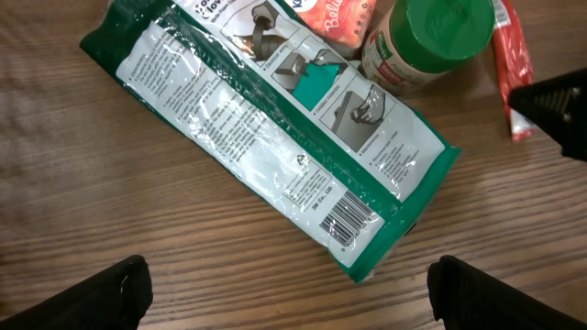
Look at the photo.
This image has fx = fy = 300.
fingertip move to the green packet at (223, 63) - 5.1cm to the left, then 4.4cm up, then 15.3cm forward
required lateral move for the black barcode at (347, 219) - Right
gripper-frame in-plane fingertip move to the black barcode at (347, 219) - 4.2cm to the right, then 6.7cm down
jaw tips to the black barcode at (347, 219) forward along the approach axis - 11.9cm
